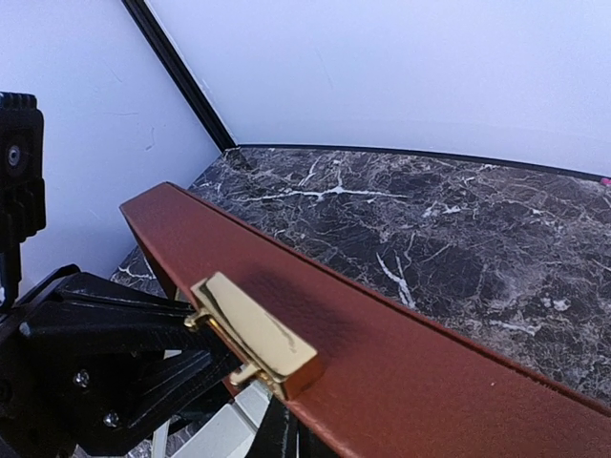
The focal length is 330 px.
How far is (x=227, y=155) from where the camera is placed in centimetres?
68.2

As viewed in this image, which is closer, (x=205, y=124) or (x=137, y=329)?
(x=137, y=329)

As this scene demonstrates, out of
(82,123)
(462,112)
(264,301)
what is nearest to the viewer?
(264,301)

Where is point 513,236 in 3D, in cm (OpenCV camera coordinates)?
(21.5, 0.6, 27.7)

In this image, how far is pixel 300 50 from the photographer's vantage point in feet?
1.423

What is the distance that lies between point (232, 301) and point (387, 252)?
28.8cm

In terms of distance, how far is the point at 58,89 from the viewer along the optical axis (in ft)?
1.505

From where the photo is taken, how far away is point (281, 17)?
403 millimetres

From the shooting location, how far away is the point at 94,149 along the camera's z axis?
54.0 centimetres

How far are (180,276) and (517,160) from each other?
428 millimetres

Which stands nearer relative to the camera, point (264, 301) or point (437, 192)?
point (264, 301)

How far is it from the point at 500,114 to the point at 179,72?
608 millimetres

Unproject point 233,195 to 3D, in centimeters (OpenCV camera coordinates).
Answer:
(-10.9, -5.9, 55.3)

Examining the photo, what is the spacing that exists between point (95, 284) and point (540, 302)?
31.4 cm

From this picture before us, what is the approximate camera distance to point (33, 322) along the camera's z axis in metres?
0.082

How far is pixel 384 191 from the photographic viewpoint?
1.315 feet

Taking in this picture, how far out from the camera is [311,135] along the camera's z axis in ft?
1.870

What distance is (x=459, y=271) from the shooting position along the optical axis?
0.283 metres

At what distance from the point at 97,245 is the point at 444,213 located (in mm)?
613

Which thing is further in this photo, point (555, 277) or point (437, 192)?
point (437, 192)

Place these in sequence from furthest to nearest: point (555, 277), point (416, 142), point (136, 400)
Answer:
point (416, 142) → point (555, 277) → point (136, 400)

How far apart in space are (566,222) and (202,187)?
59.7 centimetres

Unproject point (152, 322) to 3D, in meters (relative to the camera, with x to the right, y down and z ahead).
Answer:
(-0.049, 0.031, 0.100)
